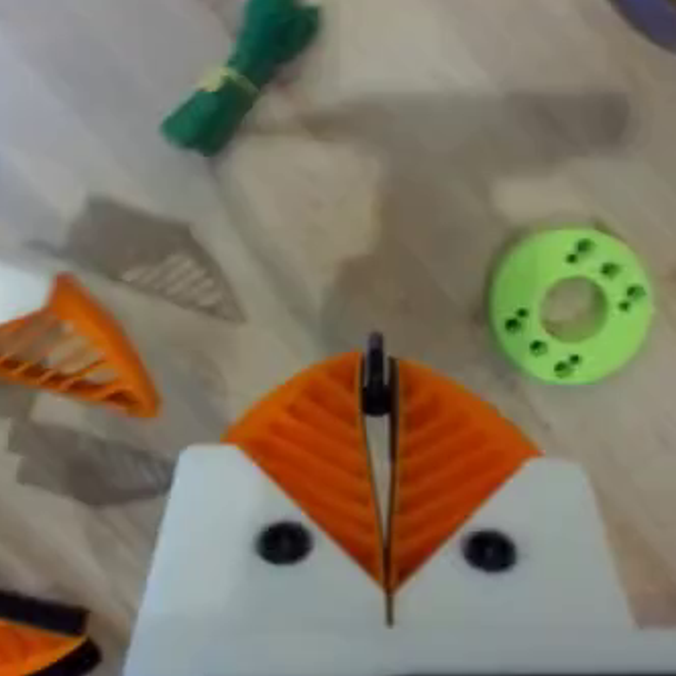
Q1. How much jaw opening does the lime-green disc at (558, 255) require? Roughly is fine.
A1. 9 centimeters

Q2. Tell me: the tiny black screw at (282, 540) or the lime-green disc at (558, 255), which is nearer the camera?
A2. The tiny black screw

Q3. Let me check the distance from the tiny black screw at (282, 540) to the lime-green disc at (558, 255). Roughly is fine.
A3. 30 centimeters

